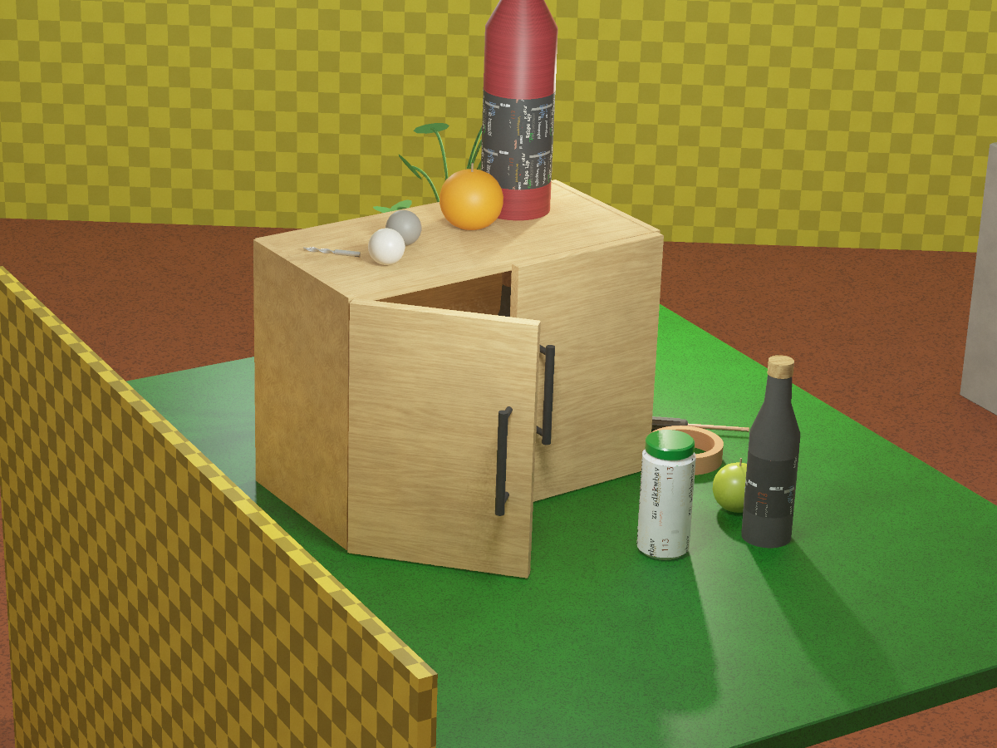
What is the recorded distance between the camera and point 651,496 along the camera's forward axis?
278.1cm

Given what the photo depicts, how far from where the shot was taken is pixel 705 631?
8.731 ft

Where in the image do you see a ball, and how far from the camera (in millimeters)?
(386, 246), 2756 millimeters

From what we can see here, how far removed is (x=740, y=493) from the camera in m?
2.899

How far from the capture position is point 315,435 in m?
2.817

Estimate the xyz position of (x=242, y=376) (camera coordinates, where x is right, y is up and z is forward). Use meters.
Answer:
(-0.351, -0.003, 3.267)

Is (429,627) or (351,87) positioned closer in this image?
(429,627)

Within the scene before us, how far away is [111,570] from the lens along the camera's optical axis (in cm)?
287.3

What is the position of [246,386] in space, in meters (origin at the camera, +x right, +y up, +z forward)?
(-0.342, -0.017, 3.234)

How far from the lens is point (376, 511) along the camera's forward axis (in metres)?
2.768

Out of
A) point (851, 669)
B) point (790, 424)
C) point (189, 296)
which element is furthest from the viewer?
point (189, 296)

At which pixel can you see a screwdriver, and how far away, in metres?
(680, 421), 3.136 metres

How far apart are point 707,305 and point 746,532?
2696mm

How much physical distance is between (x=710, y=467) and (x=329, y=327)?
0.578 metres

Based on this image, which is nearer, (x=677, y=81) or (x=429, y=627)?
(x=429, y=627)

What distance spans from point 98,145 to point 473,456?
332.7cm

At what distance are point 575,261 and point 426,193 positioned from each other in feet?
10.030

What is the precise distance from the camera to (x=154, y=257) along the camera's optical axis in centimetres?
569.7

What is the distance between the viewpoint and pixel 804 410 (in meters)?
3.222
